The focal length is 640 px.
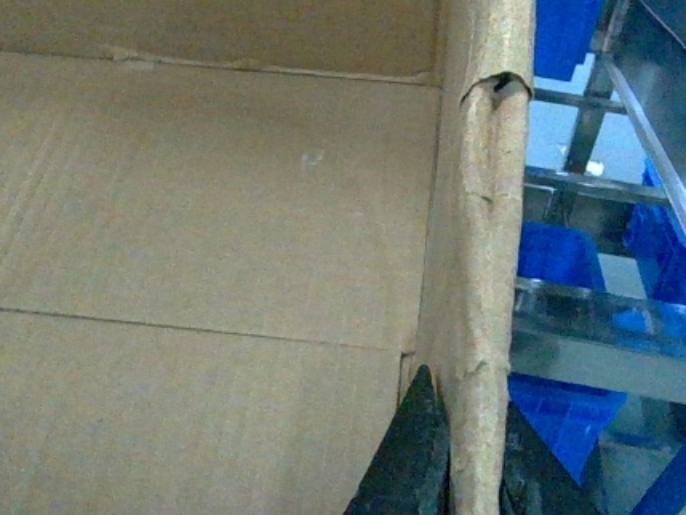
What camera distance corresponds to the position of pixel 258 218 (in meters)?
0.296

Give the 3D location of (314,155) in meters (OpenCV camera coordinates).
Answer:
(-0.013, -0.049, 0.310)

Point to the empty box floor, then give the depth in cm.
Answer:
(160, 235), 29.5 cm

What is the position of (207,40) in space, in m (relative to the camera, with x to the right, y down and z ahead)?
(-0.067, -0.108, 0.322)

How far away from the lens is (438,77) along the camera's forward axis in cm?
31.5

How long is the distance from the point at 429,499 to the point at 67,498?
0.706ft

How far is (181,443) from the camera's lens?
251mm

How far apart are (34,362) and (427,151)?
0.631ft

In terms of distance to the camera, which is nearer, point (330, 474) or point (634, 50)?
point (330, 474)

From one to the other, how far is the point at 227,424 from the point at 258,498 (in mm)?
30

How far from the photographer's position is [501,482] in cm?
7.2

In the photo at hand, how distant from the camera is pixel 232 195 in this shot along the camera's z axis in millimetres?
302

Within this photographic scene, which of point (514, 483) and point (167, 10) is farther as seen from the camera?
point (167, 10)

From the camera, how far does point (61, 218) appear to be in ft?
0.988

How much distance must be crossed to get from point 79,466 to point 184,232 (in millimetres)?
103

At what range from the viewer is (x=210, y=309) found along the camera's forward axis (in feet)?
0.907

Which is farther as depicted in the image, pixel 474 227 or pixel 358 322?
pixel 358 322

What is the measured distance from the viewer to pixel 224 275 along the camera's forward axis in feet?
0.929
